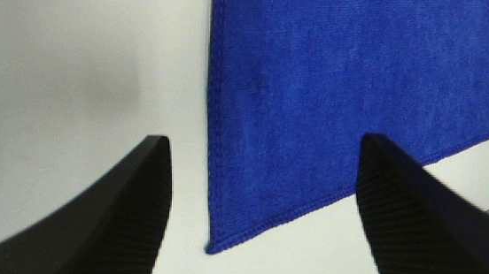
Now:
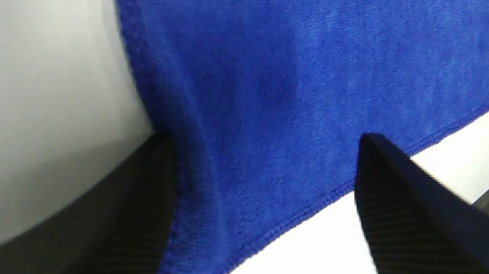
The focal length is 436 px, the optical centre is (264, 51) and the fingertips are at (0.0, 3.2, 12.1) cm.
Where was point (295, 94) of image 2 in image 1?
[324, 106]
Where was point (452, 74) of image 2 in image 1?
[449, 106]
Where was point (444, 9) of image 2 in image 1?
[443, 51]
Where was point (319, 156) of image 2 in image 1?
[339, 158]
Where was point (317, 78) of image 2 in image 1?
[341, 96]
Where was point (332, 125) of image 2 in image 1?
[350, 134]
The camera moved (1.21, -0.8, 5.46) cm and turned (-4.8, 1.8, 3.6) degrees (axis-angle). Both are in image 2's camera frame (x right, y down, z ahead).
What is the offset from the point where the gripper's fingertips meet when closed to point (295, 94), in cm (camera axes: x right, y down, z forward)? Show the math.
Same point in image 1: (324, 106)
Lens distortion: small
Without the rotation = (324, 106) rotated by (4.8, -1.8, -3.6) degrees = (312, 66)
Disparity in y = 66 - 94 = -28 px
Pixels from centre = 66 - 51 = 15 px
Depth = (focal length · move down - pixels from centre · move ahead) / disparity = (436 · (-0.8) - 15 · 5.46) / (-28) = (-348.8 - 81.9) / (-28) = -430.7 / (-28) = 15.4 cm
Right of the camera = (x - centre x) · depth / focal length = (295 - 264) · 15.4 / 436 = 1.1 cm
Down from the camera = (y - centre y) · depth / focal length = (94 - 51) · 15.4 / 436 = 1.5 cm
From the fingertips = (right, down, depth) - fingertips = (1.1, 1.5, 15.4) - (0.0, 3.2, 12.1) = (1.1, -1.7, 3.3) cm
Is that point where the fingertips would close? no
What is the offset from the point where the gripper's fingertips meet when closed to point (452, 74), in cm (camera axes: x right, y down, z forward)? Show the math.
Same point in image 1: (449, 106)
Lens distortion: small
Without the rotation = (449, 106) rotated by (4.8, -1.8, -3.6) degrees = (434, 58)
Disparity in x = 434 - 452 = -18 px
Pixels from centre = 434 - 264 = 170 px
Depth = (focal length · move right - pixels from centre · move ahead) / disparity = (436 · 1.21 - 170 · 5.46) / (-18) = (527.56 - 928.2) / (-18) = -400.64 / (-18) = 22.3 cm
Right of the camera = (x - centre x) · depth / focal length = (452 - 264) · 22.3 / 436 = 9.6 cm
Down from the camera = (y - centre y) · depth / focal length = (74 - 51) · 22.3 / 436 = 1.2 cm
From the fingertips = (right, down, depth) - fingertips = (9.6, 1.2, 22.3) - (0.0, 3.2, 12.1) = (9.6, -2.0, 10.2) cm
Is that point where the fingertips would close? no
